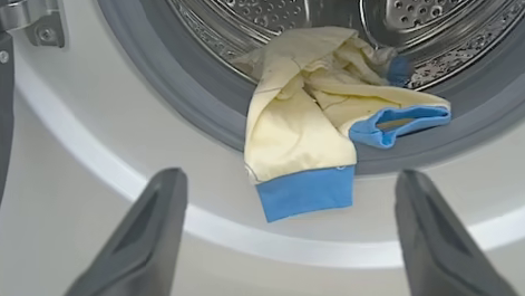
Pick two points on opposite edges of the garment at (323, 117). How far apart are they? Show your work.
Physical span ≈ 13.2 cm
Edges: (245, 133), (432, 96)
Span in pixels = √((432 - 245)² + (133 - 96)²) = 191 px
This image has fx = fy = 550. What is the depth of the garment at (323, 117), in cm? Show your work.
Distance from the camera = focal length · physical span / span in pixels = 550 · 13.2 / 191 = 38.0 cm
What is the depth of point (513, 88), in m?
0.352
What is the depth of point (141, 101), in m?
0.373
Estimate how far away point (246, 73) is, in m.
0.402
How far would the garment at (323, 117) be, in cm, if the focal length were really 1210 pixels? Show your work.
Distance from the camera = focal length · physical span / span in pixels = 1210 · 13.2 / 191 = 83.6 cm
